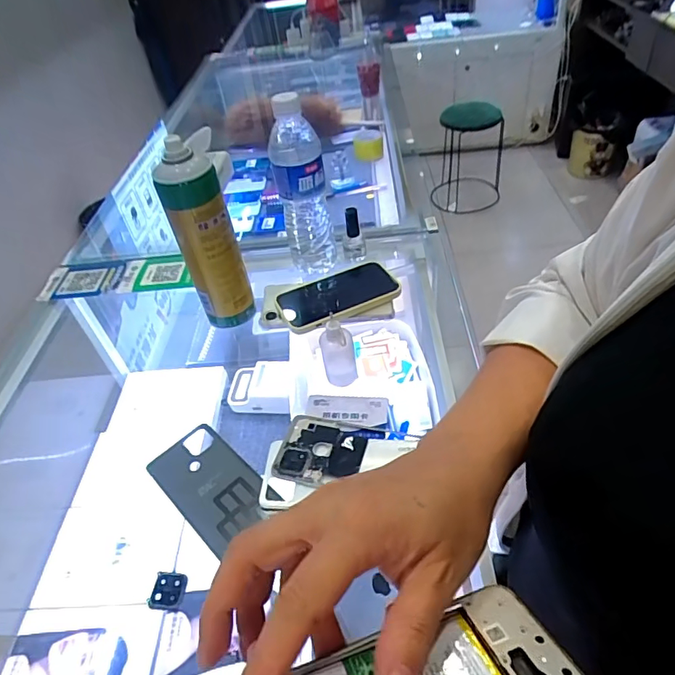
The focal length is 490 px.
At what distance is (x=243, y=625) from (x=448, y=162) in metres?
2.66

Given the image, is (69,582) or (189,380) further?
(189,380)

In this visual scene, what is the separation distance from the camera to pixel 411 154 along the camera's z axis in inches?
102.03

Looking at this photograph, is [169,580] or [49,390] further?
[49,390]

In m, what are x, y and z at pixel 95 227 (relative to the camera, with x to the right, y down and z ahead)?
(-0.982, -0.446, 1.990)

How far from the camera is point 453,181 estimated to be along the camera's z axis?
8.243 feet

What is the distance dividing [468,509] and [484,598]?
0.04 metres

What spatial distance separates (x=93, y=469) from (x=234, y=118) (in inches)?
50.30

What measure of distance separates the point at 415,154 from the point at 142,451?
89.81 inches

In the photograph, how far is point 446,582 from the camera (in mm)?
192

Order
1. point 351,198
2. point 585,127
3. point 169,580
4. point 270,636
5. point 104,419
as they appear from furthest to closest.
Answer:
point 585,127 > point 351,198 > point 104,419 > point 169,580 > point 270,636

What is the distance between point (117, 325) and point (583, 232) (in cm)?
223.7

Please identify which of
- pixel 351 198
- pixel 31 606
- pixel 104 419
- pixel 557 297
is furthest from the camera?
pixel 351 198

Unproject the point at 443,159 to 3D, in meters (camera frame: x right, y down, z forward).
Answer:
(0.566, -0.949, 2.612)

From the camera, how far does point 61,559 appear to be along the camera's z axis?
0.66 m

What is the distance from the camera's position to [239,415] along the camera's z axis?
2.790ft

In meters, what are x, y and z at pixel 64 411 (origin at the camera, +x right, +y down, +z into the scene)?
(-0.475, 0.128, 0.853)

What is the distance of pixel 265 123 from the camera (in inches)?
65.94

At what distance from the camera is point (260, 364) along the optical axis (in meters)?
0.86

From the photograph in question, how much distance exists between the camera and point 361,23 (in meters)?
2.29

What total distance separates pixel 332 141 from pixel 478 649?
149.6cm

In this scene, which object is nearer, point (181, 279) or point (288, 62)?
point (181, 279)

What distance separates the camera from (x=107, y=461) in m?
0.77
